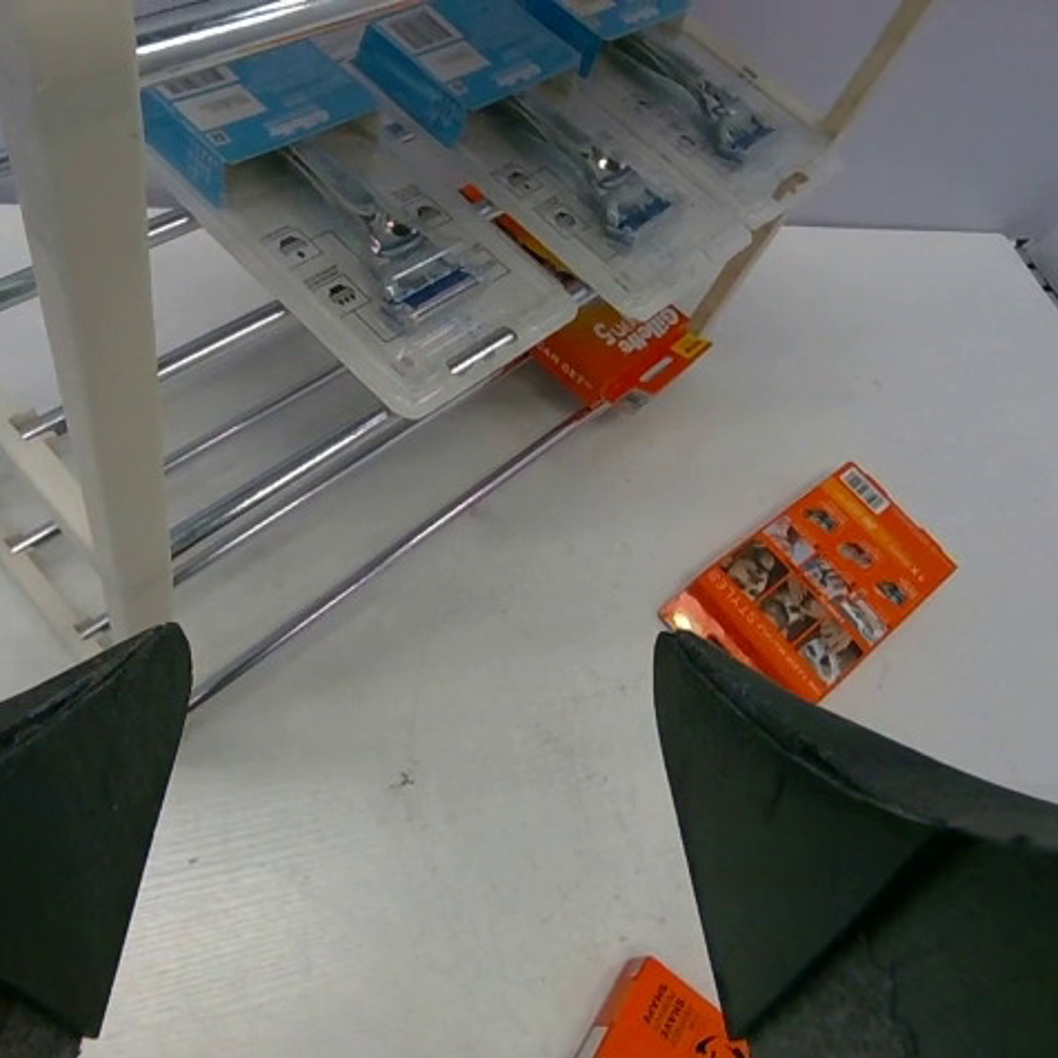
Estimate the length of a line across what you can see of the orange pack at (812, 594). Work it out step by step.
Actual size ~ 9.5 cm
Edges: (755, 533), (865, 652)
Size in pixels = sqrt((865 - 755)**2 + (652 - 533)**2) = 162 px
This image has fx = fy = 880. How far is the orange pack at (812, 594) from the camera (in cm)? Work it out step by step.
Distance = focal length * actual size / size in pixels = 880 * 9.5 / 162 = 51.6 cm
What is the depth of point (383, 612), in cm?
48.4
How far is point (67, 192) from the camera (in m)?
0.135
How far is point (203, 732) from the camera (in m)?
0.428
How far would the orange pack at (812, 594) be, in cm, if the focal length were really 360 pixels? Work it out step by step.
Distance = focal length * actual size / size in pixels = 360 * 9.5 / 162 = 21.1 cm
